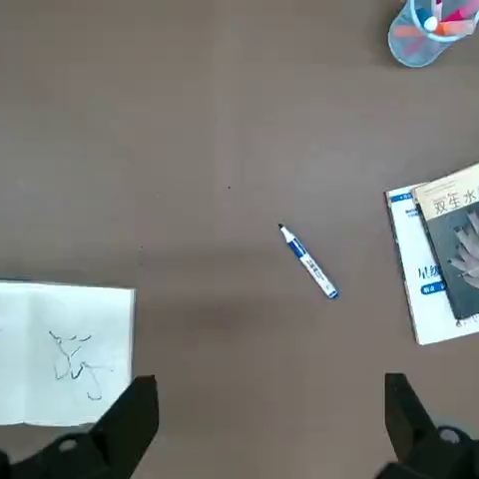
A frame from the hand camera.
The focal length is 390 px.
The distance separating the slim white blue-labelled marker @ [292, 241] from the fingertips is 410mm.
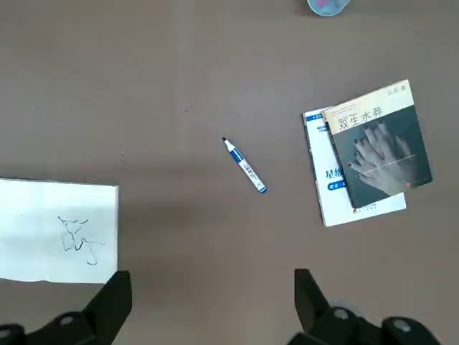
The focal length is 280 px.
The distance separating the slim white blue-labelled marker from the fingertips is 403mm.
